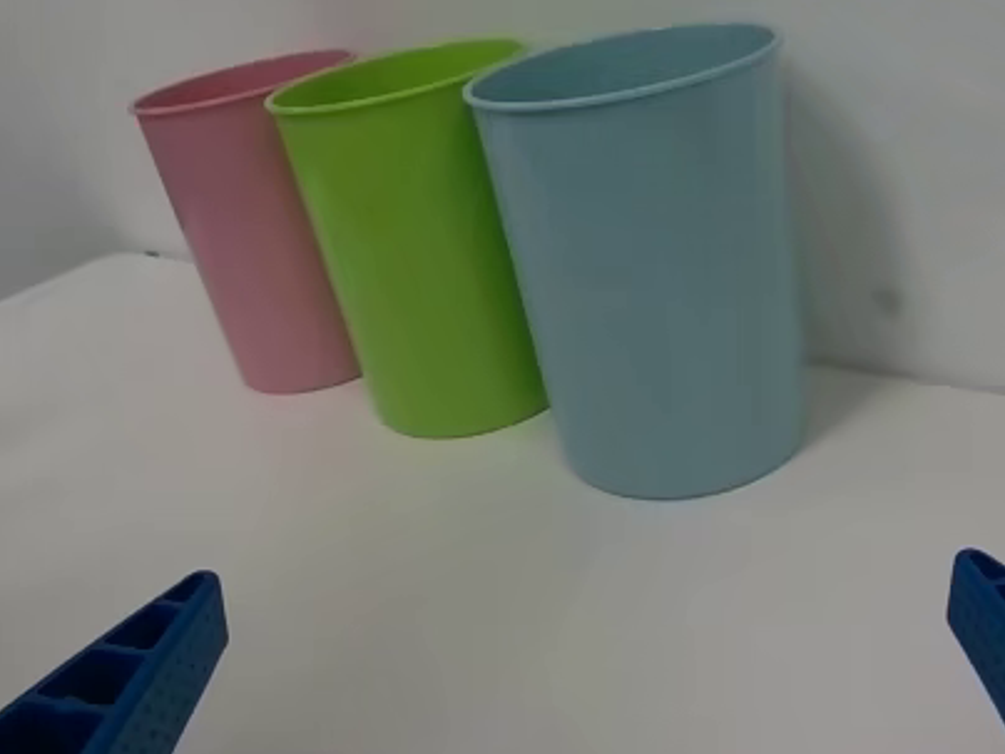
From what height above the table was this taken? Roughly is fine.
The camera is 12 inches above the table.
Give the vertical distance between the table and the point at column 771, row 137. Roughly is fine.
The point at column 771, row 137 is 7 inches above the table.
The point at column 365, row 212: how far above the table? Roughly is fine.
The point at column 365, row 212 is 6 inches above the table.
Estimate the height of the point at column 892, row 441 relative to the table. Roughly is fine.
The point at column 892, row 441 is 0 inches above the table.
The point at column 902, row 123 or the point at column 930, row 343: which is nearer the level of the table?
Of the point at column 902, row 123 and the point at column 930, row 343, the point at column 930, row 343 is lower.
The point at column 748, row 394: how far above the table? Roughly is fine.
Relative to the table, the height of the point at column 748, row 394 is 2 inches.
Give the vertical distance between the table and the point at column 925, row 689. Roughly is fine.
The point at column 925, row 689 is 0 inches above the table.
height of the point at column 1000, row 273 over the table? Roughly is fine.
Measured up from the table, the point at column 1000, row 273 is at 3 inches.
